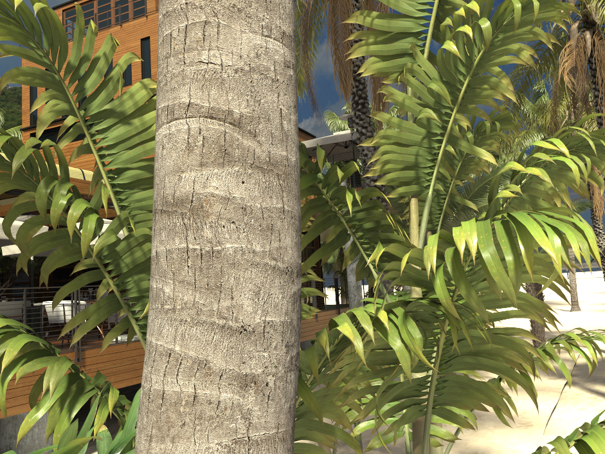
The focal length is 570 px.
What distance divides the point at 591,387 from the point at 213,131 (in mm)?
14134

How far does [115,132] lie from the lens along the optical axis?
112 inches

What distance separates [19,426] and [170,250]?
8.66m

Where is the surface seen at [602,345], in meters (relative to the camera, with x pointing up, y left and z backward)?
(-4.23, -10.68, -20.41)

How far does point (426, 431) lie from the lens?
2898 millimetres

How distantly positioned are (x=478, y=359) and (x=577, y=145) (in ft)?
5.02

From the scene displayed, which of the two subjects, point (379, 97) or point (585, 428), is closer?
point (585, 428)

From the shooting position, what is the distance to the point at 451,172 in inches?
144

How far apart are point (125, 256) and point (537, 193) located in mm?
2552

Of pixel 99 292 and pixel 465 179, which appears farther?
pixel 465 179

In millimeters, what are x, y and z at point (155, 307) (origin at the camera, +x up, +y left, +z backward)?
(-199, 367, -1420)

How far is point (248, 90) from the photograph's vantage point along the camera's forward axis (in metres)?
1.43

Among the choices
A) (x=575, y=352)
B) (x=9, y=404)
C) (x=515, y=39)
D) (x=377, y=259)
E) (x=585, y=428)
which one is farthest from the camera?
(x=575, y=352)

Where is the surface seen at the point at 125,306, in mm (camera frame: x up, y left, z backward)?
(-390, 868, -2800)

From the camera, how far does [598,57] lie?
10.0 m

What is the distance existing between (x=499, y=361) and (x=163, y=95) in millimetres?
2190

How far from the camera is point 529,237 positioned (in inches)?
70.1

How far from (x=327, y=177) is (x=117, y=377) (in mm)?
7649

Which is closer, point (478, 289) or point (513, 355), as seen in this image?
point (478, 289)

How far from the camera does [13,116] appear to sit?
39.9 meters

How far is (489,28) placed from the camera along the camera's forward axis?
9.74ft

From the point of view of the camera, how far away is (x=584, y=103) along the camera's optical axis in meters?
11.9

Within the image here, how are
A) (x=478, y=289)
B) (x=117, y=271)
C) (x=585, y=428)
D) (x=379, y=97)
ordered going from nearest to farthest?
1. (x=478, y=289)
2. (x=117, y=271)
3. (x=585, y=428)
4. (x=379, y=97)
